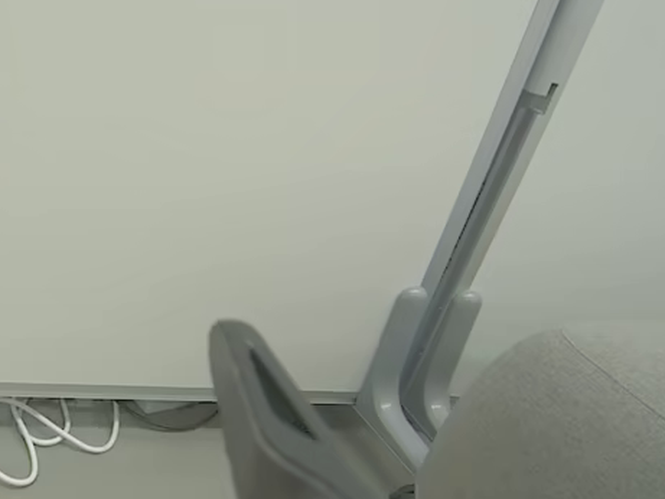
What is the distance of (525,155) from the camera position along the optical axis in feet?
3.013

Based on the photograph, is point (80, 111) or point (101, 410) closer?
point (80, 111)

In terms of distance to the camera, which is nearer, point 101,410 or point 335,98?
point 335,98

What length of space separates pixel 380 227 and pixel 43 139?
0.406m

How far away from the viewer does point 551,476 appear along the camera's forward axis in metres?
0.615

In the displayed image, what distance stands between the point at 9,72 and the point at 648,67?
0.708 meters

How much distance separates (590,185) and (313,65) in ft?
1.342

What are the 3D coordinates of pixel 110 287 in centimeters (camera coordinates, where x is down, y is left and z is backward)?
(4.2, 24.0, -75.7)

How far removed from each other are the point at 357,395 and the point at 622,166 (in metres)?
0.422

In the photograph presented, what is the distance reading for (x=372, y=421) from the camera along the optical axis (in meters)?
0.971

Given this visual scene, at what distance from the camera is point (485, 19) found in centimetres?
81.6

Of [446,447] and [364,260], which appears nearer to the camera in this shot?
[446,447]

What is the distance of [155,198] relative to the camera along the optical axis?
28.94 inches

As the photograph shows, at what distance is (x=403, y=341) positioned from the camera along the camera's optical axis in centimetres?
97.0

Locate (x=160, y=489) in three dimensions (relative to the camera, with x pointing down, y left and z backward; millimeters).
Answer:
(283, 191, -794)

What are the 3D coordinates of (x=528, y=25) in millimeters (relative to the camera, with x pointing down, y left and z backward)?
(-233, -195, -843)

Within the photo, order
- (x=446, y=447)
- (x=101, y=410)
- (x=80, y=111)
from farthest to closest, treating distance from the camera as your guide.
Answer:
1. (x=101, y=410)
2. (x=446, y=447)
3. (x=80, y=111)

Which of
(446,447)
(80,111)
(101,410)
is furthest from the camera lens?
(101,410)

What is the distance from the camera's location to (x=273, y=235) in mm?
820

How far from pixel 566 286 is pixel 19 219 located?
71.8 cm

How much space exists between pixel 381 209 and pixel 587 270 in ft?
1.093

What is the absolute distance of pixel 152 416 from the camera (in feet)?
2.948

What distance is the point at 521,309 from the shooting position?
104.0 cm
